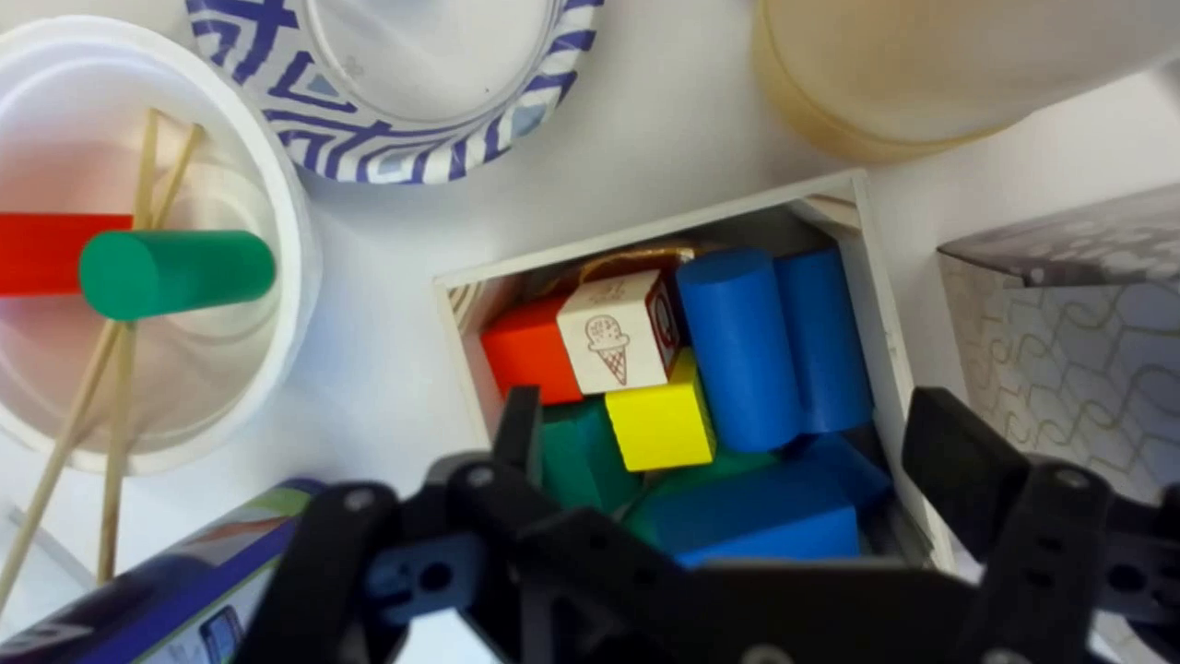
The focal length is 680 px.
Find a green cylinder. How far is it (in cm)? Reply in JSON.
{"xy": [153, 273], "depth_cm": 21.8}
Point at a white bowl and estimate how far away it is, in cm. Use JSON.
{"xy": [92, 67], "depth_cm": 23.5}
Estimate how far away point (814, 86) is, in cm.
18.7
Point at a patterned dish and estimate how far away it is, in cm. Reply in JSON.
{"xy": [354, 141], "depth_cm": 24.5}
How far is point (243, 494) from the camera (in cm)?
30.2
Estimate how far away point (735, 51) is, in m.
0.244
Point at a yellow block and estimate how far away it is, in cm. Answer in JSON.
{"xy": [661, 422], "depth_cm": 21.4}
